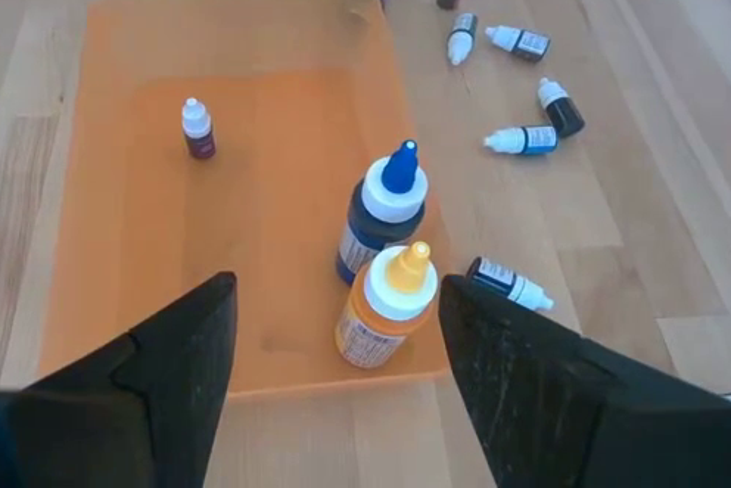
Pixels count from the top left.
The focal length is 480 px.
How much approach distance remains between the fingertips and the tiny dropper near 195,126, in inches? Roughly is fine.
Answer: 8in.
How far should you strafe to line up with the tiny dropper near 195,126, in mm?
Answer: Left 75mm.
